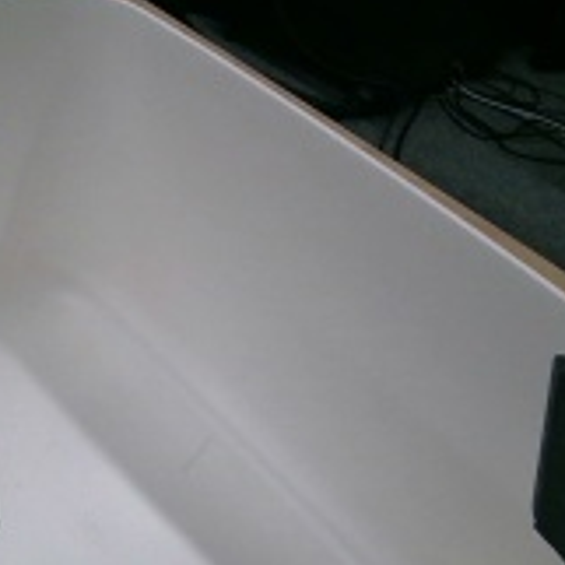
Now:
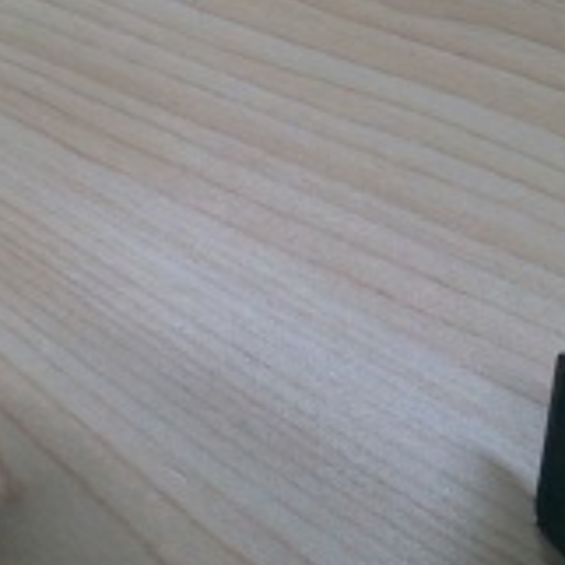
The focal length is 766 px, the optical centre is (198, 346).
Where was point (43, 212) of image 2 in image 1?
out of view
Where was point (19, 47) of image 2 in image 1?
out of view
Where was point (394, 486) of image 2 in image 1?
out of view
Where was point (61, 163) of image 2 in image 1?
out of view
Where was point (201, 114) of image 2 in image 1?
out of view
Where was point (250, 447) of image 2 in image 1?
out of view
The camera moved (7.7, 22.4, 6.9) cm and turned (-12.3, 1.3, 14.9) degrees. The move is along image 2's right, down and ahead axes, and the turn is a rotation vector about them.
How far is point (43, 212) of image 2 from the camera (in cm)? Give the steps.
Same point in image 1: out of view, so can't triangulate
Depth: about 12.9 cm
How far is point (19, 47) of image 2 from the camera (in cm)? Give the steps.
Same point in image 1: out of view, so can't triangulate
Depth: about 14.9 cm
